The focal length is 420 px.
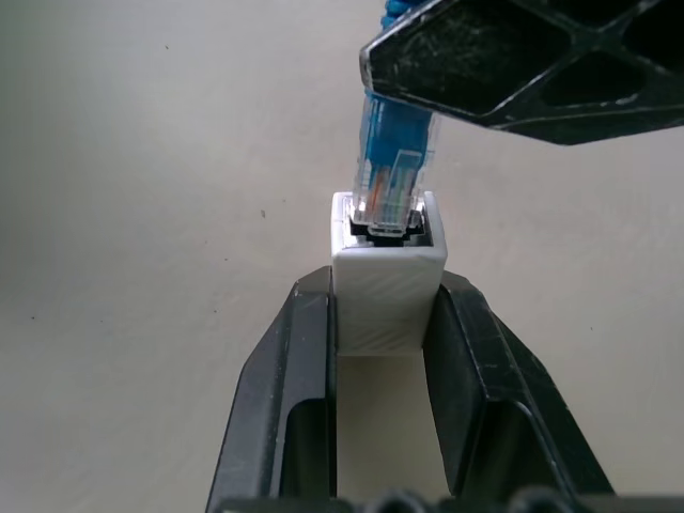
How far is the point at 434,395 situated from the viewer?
80 millimetres

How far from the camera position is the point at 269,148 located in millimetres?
126

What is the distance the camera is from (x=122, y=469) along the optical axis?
87 millimetres

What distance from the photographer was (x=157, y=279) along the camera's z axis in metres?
0.103

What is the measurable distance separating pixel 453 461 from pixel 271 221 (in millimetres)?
73

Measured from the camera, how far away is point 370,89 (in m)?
0.060

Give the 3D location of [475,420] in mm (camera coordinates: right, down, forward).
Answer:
(20, 24, 62)

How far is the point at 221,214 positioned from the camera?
113 mm

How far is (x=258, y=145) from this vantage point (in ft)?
0.411

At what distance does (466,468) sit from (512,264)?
0.067 meters

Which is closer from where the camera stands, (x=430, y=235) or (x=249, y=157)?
(x=430, y=235)

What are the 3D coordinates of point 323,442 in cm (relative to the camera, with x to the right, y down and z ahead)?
(-0.3, 2.8, 6.3)

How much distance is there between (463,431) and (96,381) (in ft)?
0.255

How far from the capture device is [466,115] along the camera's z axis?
6.2cm

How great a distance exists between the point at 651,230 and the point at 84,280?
0.544ft

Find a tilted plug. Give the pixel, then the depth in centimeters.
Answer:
(389,192), 7.3 centimeters

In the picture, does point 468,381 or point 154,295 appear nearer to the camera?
point 468,381

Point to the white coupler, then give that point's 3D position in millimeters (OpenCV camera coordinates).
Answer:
[387,290], at (9, 6, 80)
